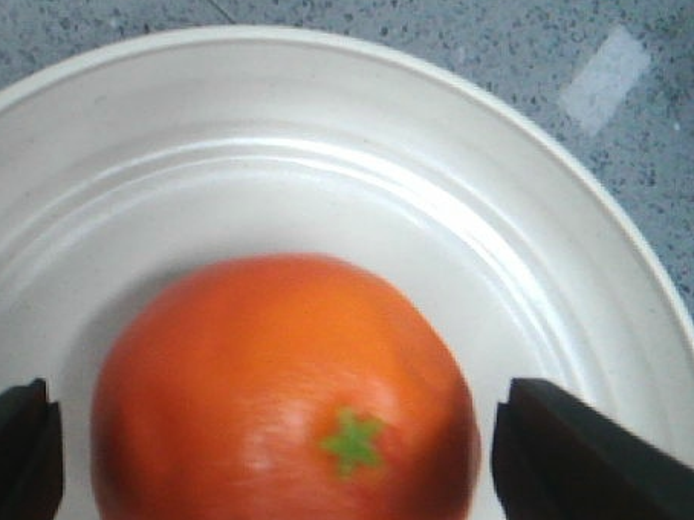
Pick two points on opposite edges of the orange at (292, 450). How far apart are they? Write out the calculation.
Physical size ≈ 6.4 cm
Opposite edges: (94, 471), (476, 432)
Size in the image = sqrt((476 - 94)^2 + (471 - 432)^2) = 384 px
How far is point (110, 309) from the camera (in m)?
0.170
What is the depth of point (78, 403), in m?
0.163
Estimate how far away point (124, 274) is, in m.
0.173
